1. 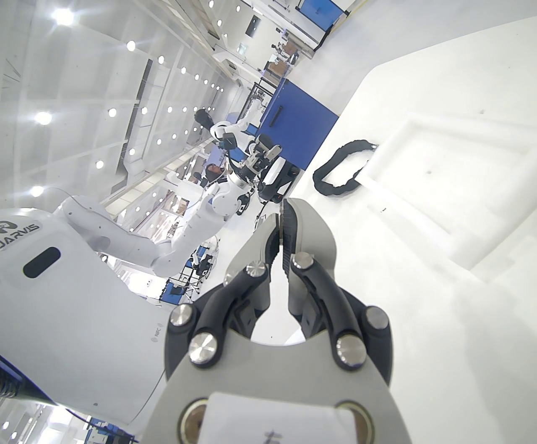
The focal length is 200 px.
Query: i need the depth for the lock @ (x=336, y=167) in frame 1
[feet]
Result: about 2.0 feet
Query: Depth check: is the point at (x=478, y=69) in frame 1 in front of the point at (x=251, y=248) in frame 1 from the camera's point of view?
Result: no
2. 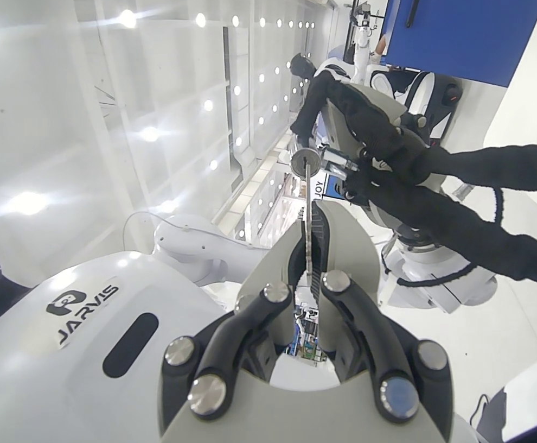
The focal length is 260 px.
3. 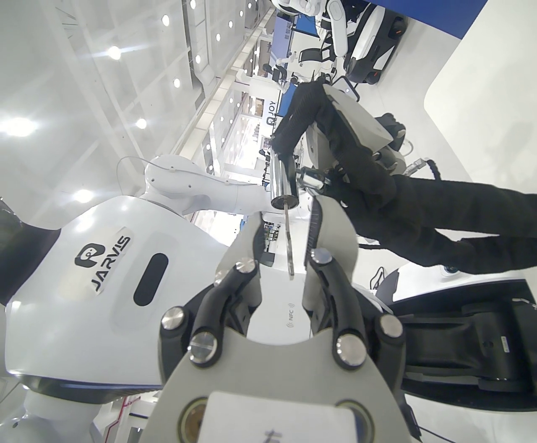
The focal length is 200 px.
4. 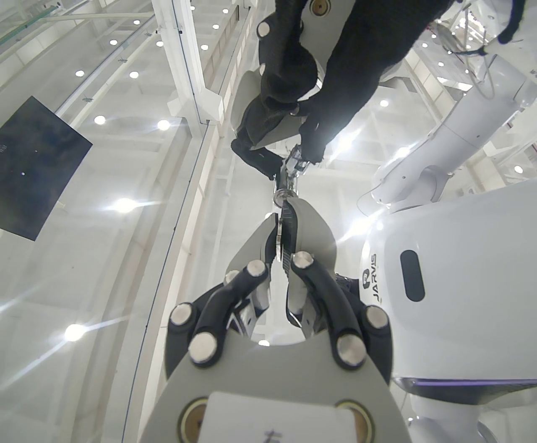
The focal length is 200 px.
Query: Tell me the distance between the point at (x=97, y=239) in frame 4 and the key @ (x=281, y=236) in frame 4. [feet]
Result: about 12.3 feet
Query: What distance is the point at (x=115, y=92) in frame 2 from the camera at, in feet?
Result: about 10.8 feet
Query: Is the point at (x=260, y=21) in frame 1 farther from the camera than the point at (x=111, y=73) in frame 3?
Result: yes
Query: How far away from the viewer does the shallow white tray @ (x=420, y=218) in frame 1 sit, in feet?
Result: about 0.9 feet
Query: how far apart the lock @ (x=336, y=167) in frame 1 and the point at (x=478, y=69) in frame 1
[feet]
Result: about 1.1 feet
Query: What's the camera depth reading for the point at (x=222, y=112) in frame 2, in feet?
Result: about 16.6 feet
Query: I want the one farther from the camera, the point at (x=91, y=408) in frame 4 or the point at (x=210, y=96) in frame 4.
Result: the point at (x=210, y=96) in frame 4
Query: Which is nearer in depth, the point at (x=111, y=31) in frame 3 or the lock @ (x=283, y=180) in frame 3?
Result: the lock @ (x=283, y=180) in frame 3
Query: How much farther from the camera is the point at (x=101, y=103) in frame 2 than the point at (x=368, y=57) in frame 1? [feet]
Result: 2.9 feet
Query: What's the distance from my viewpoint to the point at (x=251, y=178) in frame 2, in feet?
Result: about 20.3 feet
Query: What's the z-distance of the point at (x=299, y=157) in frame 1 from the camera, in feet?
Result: about 4.5 feet
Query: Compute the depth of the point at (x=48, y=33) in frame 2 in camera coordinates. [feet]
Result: about 8.3 feet
